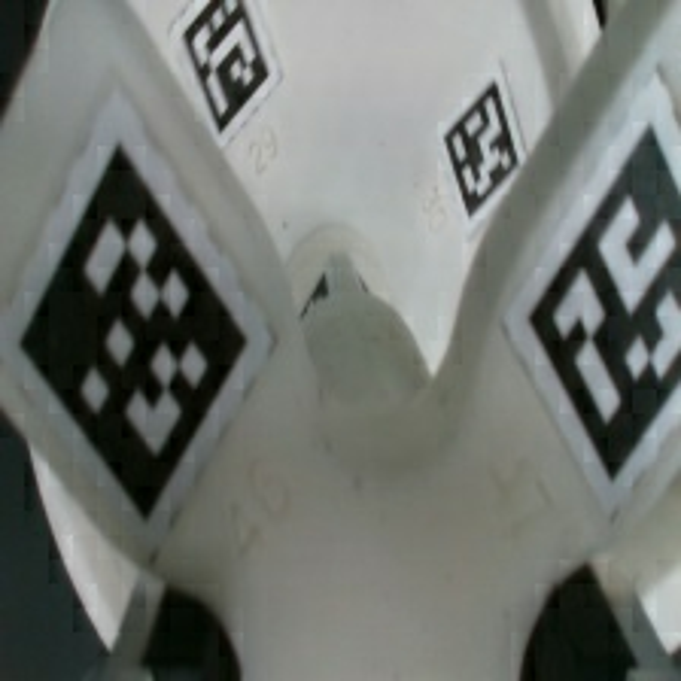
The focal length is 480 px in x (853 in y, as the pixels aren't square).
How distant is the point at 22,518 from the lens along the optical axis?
0.576 feet

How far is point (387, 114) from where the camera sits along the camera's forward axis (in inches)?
6.62

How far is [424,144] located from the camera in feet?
0.565

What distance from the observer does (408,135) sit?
0.561 feet

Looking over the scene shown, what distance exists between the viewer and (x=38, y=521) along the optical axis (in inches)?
6.94

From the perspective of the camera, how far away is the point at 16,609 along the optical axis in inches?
7.08

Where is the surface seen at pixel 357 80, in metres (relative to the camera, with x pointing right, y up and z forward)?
(0.004, 0.049, 0.164)

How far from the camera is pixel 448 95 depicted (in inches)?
6.81

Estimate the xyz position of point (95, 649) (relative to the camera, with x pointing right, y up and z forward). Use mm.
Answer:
(-97, -69, 188)

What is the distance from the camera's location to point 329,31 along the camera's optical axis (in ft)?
0.528

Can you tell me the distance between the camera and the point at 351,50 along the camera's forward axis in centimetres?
16.3
